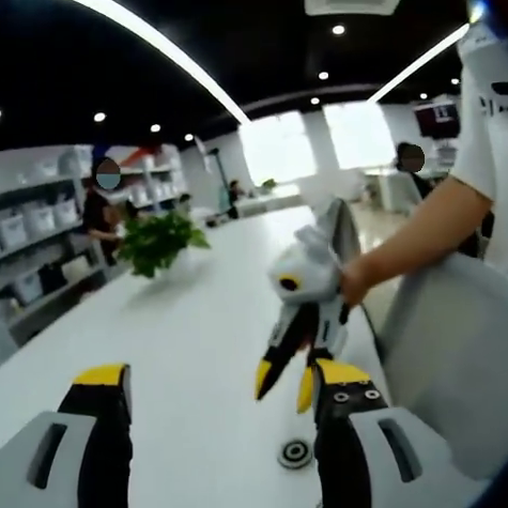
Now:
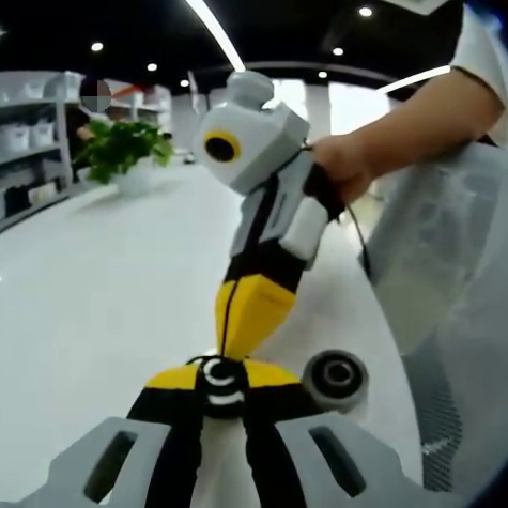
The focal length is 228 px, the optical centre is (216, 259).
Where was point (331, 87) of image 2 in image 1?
[325, 110]
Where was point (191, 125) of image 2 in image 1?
[205, 183]
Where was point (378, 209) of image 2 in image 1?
[396, 223]
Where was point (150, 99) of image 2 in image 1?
[160, 161]
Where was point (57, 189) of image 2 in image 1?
[88, 263]
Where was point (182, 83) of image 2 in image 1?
[186, 138]
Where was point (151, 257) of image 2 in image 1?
[226, 366]
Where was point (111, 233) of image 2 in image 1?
[181, 340]
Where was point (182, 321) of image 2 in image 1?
[265, 415]
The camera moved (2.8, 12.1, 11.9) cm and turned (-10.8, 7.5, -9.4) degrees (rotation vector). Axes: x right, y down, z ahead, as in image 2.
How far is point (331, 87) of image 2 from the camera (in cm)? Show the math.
In image 1: (325, 110)
Lens distortion: too large to triangulate
Estimated depth ≈ 343.9 cm
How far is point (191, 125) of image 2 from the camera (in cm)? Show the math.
In image 1: (205, 183)
Lens distortion: too large to triangulate
Estimated depth ≈ 429.9 cm
